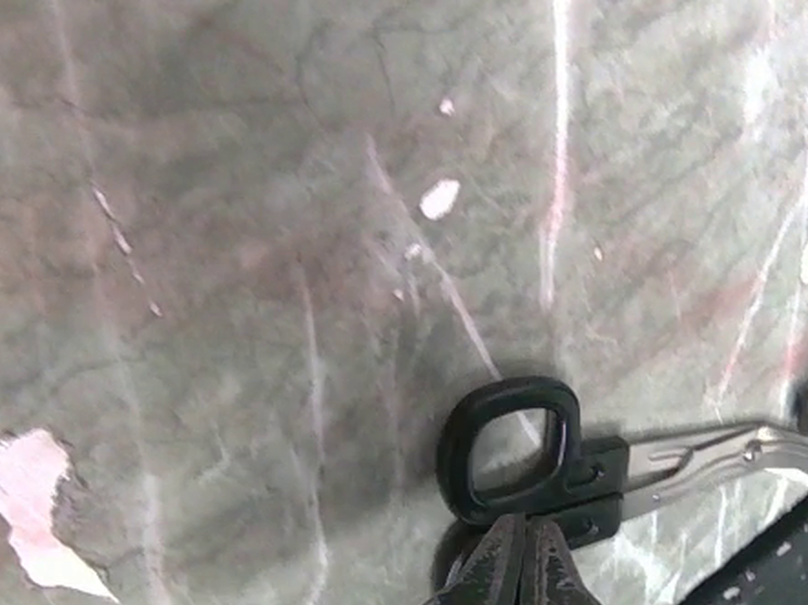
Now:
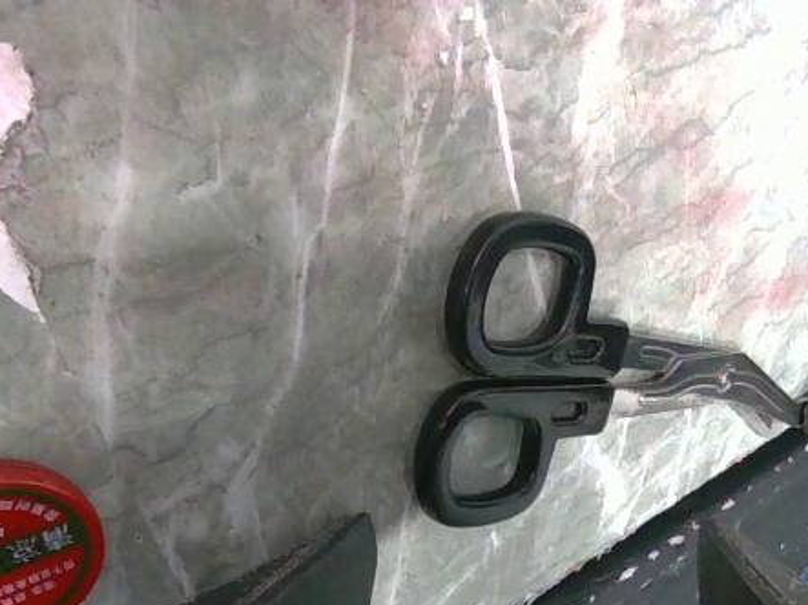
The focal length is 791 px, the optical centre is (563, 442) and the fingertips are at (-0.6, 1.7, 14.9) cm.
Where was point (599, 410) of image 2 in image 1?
[611, 518]
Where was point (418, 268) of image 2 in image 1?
[416, 463]
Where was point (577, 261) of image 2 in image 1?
[557, 410]
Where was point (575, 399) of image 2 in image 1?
[585, 516]
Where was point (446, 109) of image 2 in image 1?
[411, 333]
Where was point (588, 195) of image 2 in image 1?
[570, 348]
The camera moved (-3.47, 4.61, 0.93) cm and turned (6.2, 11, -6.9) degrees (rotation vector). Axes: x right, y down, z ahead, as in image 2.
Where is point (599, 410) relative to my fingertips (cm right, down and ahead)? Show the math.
In image 1: (611, 518)
Lens distortion: small
Corrected for the turn = (611, 518) rotated by (-6.2, -11, 6.9) degrees = (443, 603)
Disparity in y = 603 - 410 = 193 px
Pixels from centre = 603 - 442 = 161 px
Depth = (focal length * move down - pixels from centre * move ahead) / disparity = (791 * 4.61 - 161 * 0.93) / 193 = (3646.51 - 149.73) / 193 = 3496.78 / 193 = 18.1 cm
Right of the camera = (x - centre x) * depth / focal length = (599 - 563) * 18.1 / 791 = 0.8 cm
Down from the camera = (y - centre y) * depth / focal length = (410 - 442) * 18.1 / 791 = -0.7 cm
From the fingertips = (right, down, depth) - fingertips = (0.8, -0.7, 18.1) - (-0.6, 1.7, 14.9) = (1.4, -2.4, 3.2) cm
Between the fingers? no
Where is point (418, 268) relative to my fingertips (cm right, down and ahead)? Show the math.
In image 1: (416, 463)
Lens distortion: small
Corrected for the turn = (416, 463) rotated by (-6.2, -11, 6.9) degrees = (242, 524)
Disparity in y = 524 - 268 = 256 px
Pixels from centre = 524 - 442 = 82 px
Depth = (focal length * move down - pixels from centre * move ahead) / disparity = (791 * 4.61 - 82 * 0.93) / 256 = (3646.51 - 76.26) / 256 = 3570.25 / 256 = 13.9 cm
Right of the camera = (x - centre x) * depth / focal length = (418 - 563) * 13.9 / 791 = -2.5 cm
Down from the camera = (y - centre y) * depth / focal length = (268 - 442) * 13.9 / 791 = -3.1 cm
From the fingertips = (right, down, depth) - fingertips = (-2.5, -3.1, 13.9) - (-0.6, 1.7, 14.9) = (-1.9, -4.8, -1.0) cm
Between the fingers? no
